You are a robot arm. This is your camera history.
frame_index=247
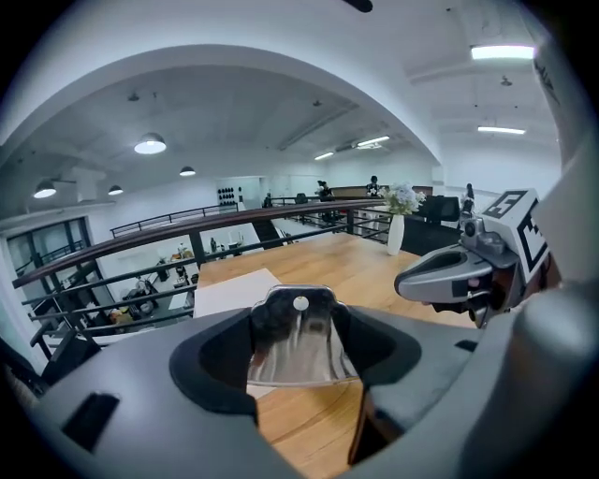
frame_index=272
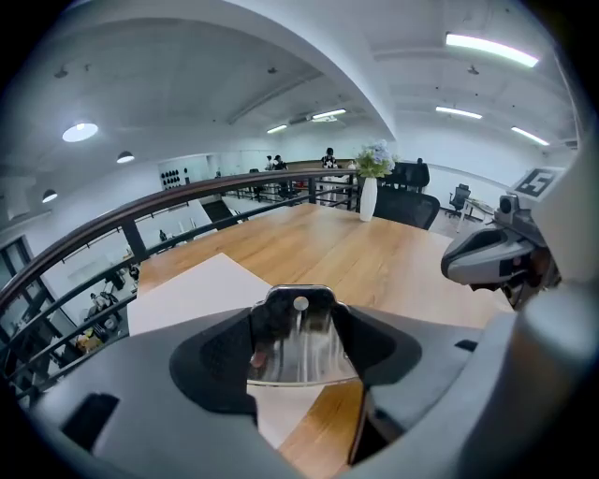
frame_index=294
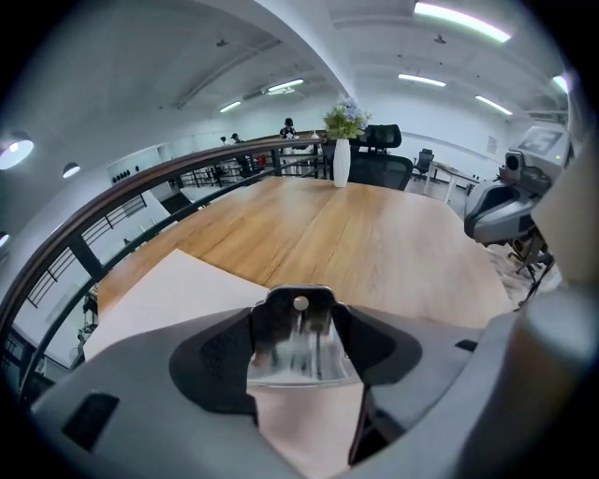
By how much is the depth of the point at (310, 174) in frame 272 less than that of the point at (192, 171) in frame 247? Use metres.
2.74

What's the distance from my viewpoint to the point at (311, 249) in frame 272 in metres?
0.44

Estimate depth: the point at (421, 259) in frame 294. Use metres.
0.24

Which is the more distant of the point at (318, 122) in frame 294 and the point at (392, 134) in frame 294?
point at (318, 122) in frame 294

